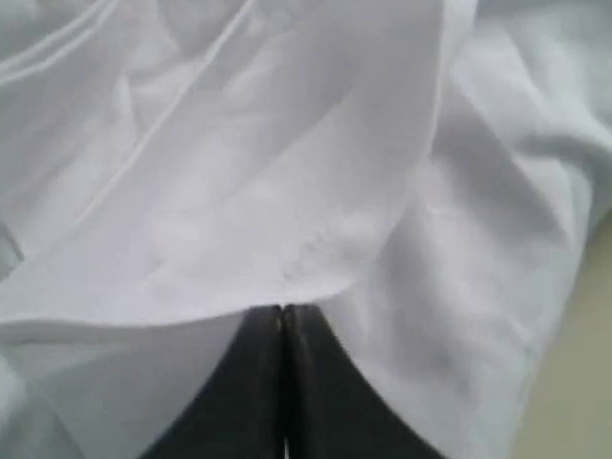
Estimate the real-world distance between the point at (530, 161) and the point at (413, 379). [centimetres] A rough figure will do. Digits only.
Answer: 6
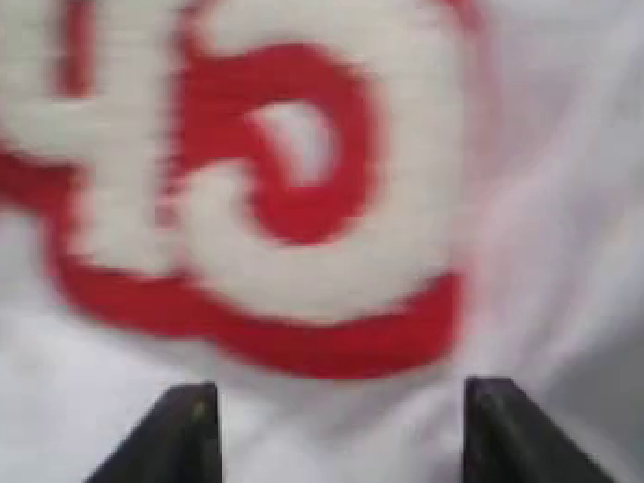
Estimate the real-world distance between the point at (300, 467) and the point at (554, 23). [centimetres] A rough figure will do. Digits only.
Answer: 10
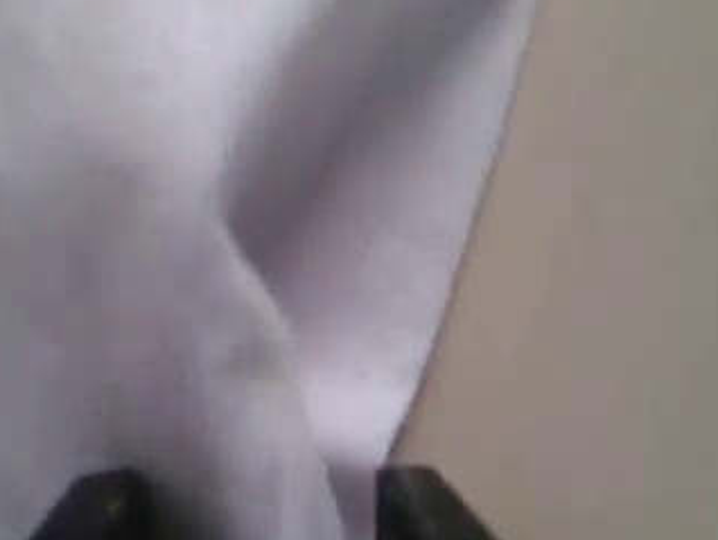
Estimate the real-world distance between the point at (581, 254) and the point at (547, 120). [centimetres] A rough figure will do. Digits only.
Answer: 2
